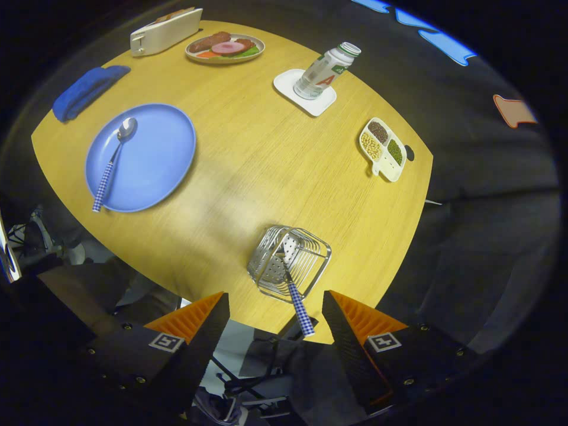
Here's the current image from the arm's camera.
How far from the white square coaster at pixel (318, 105) is the spot at pixel (125, 247) (centimeters)? Round it. Just the number.
=> 49
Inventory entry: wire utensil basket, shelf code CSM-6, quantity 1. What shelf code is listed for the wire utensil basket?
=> CSM-6
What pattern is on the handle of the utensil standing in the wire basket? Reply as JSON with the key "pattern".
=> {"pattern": "checkered"}
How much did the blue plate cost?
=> Can't tell from the photo
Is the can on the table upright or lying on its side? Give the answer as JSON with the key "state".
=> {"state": "upright"}
